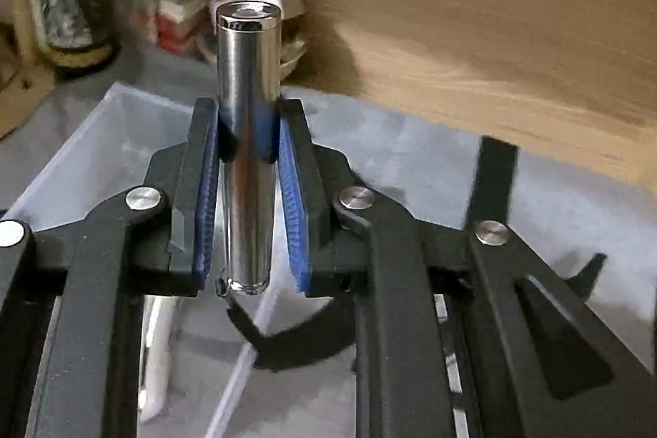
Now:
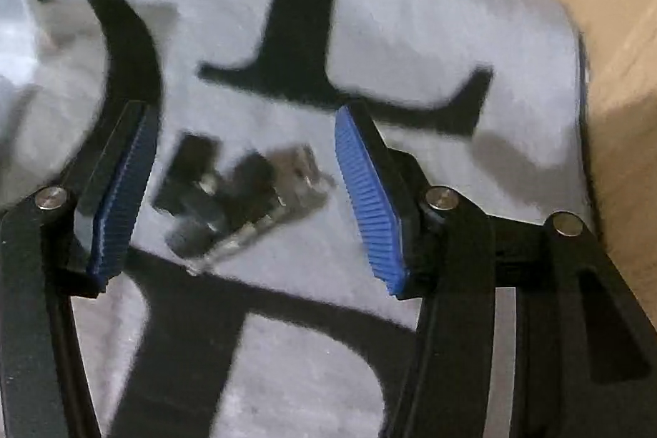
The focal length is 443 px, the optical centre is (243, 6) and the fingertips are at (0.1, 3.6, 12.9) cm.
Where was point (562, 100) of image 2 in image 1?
[648, 278]
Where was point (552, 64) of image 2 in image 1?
[646, 251]
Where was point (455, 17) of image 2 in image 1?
[588, 214]
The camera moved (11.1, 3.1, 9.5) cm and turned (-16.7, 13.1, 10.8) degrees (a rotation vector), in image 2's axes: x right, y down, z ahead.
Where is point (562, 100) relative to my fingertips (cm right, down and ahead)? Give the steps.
Same point in image 1: (648, 278)
Lens distortion: too large to triangulate
Depth by eye ~ 21.6 cm
Right of the camera ~ 19.7 cm
Down from the camera ~ 5.8 cm
From the fingertips = (right, down, depth) - fingertips = (19.7, 5.8, 21.6) - (0.1, 3.6, 12.9) = (19.6, 2.2, 8.7) cm
Between the fingers? no
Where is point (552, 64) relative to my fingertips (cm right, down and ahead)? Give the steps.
Same point in image 1: (646, 251)
Lens distortion: too large to triangulate
Depth by eye ~ 22.8 cm
Right of the camera ~ 19.5 cm
Down from the camera ~ 3.6 cm
From the fingertips = (right, down, depth) - fingertips = (19.5, 3.6, 22.8) - (0.1, 3.6, 12.9) = (19.4, 0.0, 9.9) cm
Between the fingers? no
